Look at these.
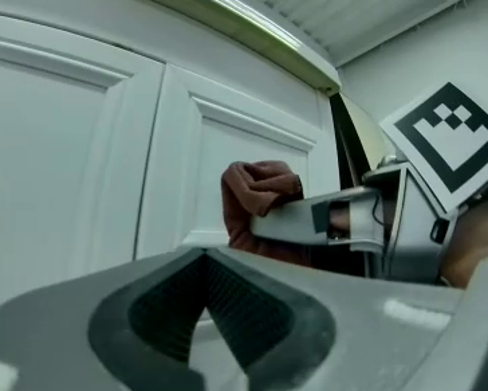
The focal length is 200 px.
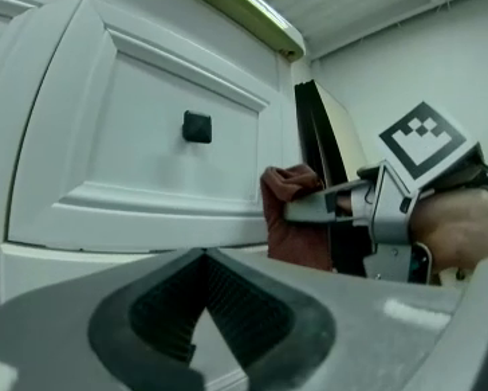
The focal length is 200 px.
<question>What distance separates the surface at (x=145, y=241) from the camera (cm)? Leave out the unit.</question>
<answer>15.8</answer>
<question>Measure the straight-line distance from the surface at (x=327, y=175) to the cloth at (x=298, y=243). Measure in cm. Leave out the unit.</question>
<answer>166.3</answer>
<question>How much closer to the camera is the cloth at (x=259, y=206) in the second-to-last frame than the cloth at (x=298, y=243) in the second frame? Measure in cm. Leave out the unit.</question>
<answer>8.0</answer>
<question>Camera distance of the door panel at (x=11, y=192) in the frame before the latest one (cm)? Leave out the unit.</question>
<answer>9.6</answer>
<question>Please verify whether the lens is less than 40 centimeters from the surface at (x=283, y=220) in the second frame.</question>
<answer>yes</answer>
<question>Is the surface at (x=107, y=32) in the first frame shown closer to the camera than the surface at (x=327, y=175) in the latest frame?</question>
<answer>yes</answer>
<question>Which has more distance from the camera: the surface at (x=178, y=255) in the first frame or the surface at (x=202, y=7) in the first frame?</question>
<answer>surface at (x=202, y=7) in the first frame</answer>
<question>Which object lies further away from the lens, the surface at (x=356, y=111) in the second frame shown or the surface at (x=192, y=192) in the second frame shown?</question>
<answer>surface at (x=356, y=111) in the second frame shown</answer>
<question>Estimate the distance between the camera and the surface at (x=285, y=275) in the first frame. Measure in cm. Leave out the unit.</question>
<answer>8.9</answer>
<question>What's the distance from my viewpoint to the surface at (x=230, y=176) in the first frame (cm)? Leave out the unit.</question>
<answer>16.8</answer>
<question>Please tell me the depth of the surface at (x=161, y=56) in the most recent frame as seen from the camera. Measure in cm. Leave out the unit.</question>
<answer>15.7</answer>
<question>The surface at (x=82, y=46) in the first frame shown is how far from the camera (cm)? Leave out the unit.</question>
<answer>11.8</answer>
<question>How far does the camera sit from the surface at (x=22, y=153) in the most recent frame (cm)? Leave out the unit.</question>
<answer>8.6</answer>
